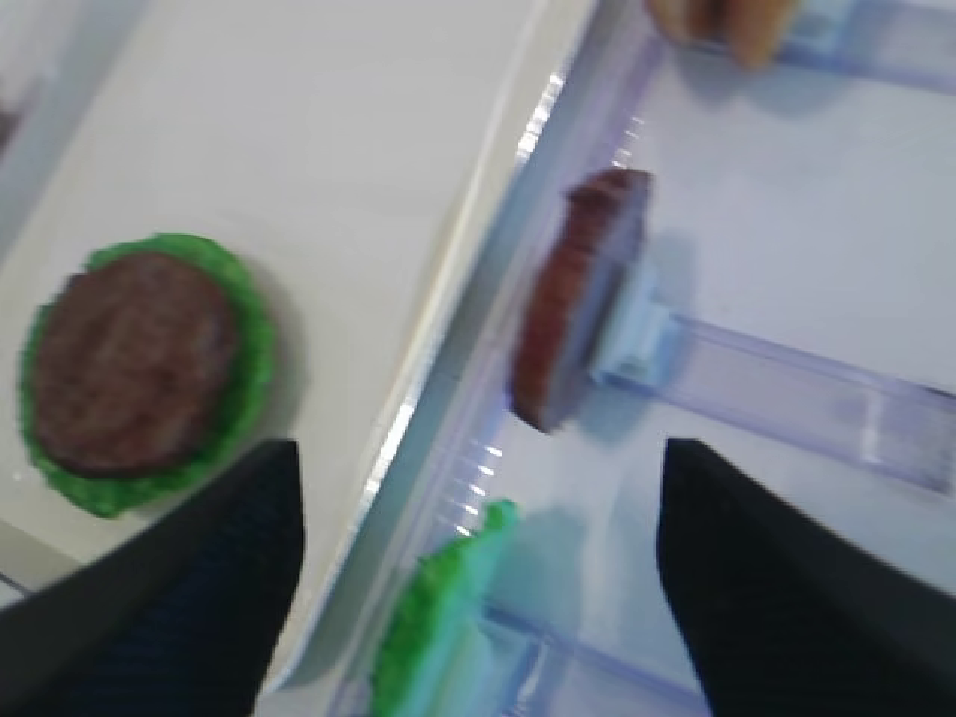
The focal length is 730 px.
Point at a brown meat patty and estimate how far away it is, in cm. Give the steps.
Pixel: (138, 342)
Edge pixels: (94, 477), (167, 256)
Size in the image = sqrt((167 - 94)^2 + (477 - 256)^2) = 233 px
Physical size: about 9.0 cm
Depth = focal length * physical size / size in the image = 730 * 9.0 / 233 = 28.2 cm
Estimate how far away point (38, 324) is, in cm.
31.7
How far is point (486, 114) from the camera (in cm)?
31.7
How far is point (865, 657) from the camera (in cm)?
6.2
